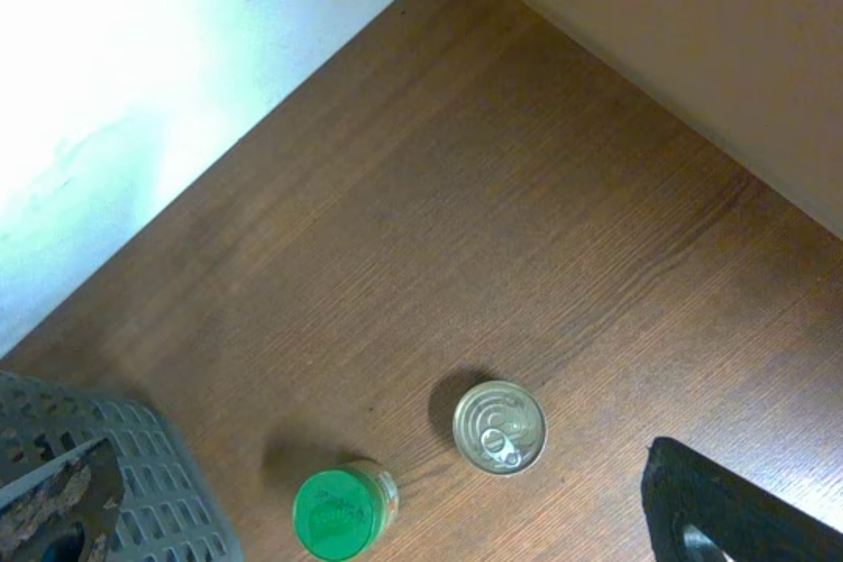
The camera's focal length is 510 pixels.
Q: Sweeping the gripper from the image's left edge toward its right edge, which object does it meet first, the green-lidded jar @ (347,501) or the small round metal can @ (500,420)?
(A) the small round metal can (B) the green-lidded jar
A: B
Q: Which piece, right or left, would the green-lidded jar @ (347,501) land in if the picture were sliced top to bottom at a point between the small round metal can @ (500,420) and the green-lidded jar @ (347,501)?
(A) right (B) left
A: B
